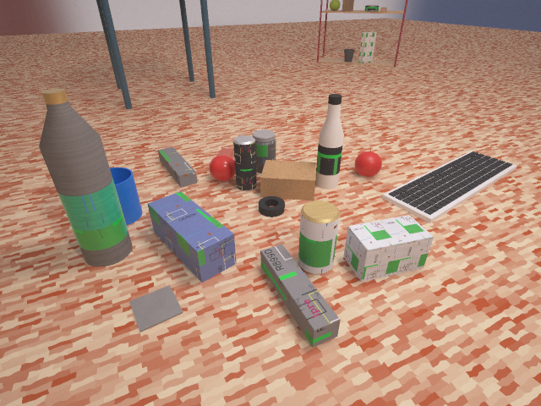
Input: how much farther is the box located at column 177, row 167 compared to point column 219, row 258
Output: 30.4 cm.
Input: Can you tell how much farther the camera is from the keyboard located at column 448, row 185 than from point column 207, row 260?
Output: 26.8 cm.
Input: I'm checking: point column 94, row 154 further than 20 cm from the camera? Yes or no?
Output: Yes.
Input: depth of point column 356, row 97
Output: 158.7 cm.
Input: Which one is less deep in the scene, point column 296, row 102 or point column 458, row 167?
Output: Point column 458, row 167.
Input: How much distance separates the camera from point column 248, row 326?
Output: 51.2 cm.
